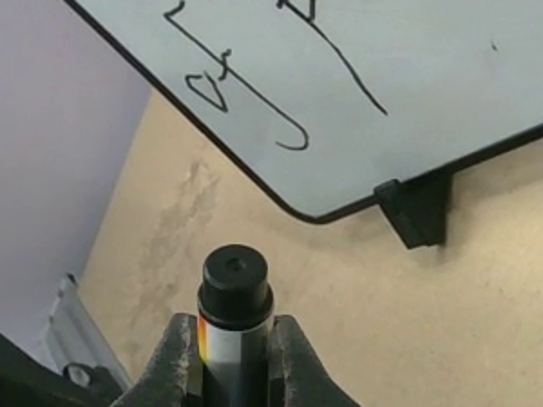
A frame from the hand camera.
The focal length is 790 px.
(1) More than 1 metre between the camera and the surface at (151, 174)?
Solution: No
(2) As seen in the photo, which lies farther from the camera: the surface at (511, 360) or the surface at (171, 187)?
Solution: The surface at (171, 187)
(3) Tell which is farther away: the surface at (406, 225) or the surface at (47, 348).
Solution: The surface at (47, 348)
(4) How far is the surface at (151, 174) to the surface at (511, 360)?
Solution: 0.462 metres
